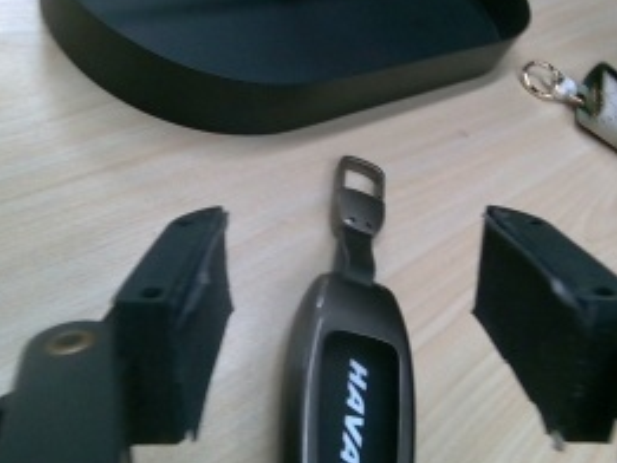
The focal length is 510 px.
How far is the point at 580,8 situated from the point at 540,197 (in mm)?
277

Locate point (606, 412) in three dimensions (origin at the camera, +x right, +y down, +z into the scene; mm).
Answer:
(43, 26, 75)

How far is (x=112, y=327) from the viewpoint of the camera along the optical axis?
7.0 cm

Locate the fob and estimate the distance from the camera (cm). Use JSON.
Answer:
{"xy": [346, 395], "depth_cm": 14.8}

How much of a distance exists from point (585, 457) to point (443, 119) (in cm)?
16.6

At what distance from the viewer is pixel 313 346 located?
0.152 meters

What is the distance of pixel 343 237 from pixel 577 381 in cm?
11.9

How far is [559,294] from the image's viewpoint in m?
0.075

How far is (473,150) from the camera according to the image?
0.265 meters

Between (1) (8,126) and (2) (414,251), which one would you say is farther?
(2) (414,251)

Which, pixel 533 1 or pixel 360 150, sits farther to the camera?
pixel 533 1

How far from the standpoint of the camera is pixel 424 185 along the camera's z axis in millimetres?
236

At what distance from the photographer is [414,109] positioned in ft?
0.869

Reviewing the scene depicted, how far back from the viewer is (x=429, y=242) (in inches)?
8.54

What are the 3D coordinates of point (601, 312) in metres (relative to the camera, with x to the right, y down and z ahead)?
(0.039, 0.011, 0.069)

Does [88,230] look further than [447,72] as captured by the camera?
No

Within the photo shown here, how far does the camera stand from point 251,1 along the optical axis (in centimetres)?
26.3
